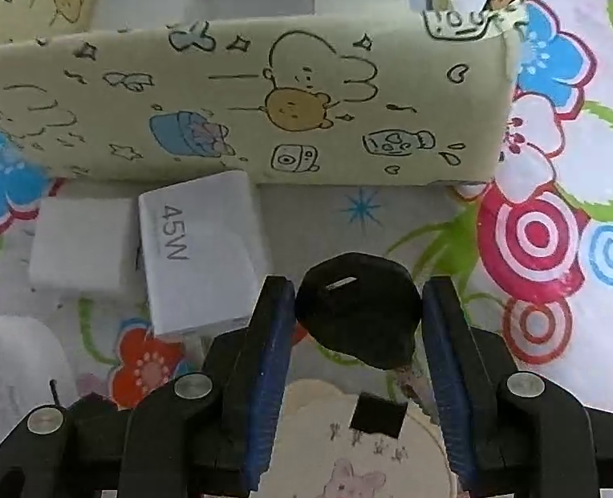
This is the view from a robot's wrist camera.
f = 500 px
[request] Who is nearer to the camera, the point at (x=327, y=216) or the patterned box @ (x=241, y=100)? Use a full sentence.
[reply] Of the point at (x=327, y=216) and the patterned box @ (x=241, y=100), the one in front from the camera's view is the patterned box @ (x=241, y=100).
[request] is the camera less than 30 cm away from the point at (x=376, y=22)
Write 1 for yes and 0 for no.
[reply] 1
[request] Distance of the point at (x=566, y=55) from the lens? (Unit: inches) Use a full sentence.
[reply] The point at (x=566, y=55) has a depth from the camera of 8.3 in.
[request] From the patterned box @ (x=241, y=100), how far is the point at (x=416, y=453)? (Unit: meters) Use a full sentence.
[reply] The actual distance between the patterned box @ (x=241, y=100) and the point at (x=416, y=453) is close to 0.132 m.
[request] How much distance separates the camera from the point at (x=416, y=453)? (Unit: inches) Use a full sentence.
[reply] Looking through the camera, the point at (x=416, y=453) is about 6.4 in away.
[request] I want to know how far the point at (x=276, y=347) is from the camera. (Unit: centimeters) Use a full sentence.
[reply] Seen from the camera, the point at (x=276, y=347) lies at a depth of 9.9 cm.
